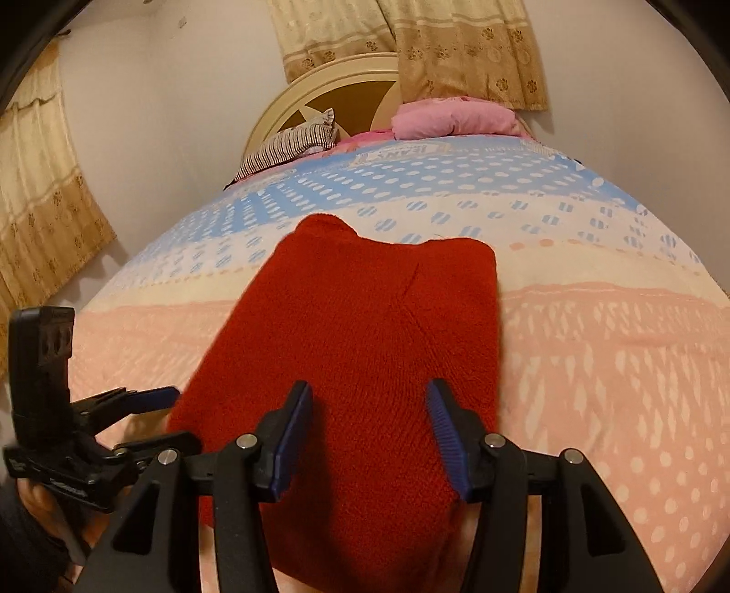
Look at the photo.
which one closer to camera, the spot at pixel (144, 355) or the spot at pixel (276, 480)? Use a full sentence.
Between the spot at pixel (144, 355) and the spot at pixel (276, 480), the one that comes first in depth is the spot at pixel (276, 480).
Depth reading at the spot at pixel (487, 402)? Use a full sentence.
In this image, the depth of the spot at pixel (487, 402) is roughly 11.5 cm.
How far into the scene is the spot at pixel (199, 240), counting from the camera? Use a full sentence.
In camera coordinates, the spot at pixel (199, 240) has a depth of 56.1 cm.
